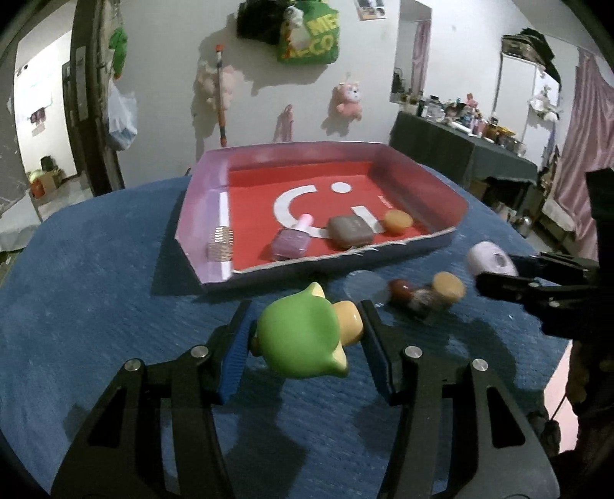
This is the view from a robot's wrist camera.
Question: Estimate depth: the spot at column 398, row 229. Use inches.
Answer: Somewhere near 11.1 inches.

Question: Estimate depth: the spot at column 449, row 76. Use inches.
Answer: Somewhere near 48.5 inches.

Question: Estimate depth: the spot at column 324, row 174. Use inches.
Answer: Somewhere near 15.4 inches.

